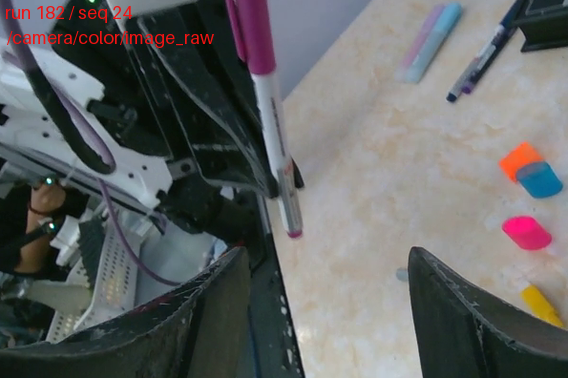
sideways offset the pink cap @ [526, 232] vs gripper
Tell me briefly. Something like 14.0 centimetres to the right.
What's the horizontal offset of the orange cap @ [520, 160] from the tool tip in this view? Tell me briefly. It's 15.8 centimetres to the right.
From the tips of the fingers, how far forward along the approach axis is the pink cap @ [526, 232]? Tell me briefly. Around 9.5 centimetres forward.
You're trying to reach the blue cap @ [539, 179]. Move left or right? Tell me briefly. Right, that's it.
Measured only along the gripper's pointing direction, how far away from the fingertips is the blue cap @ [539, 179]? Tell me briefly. 13.7 centimetres along the approach axis.
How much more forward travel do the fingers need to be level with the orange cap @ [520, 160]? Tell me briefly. It's 17.1 centimetres.
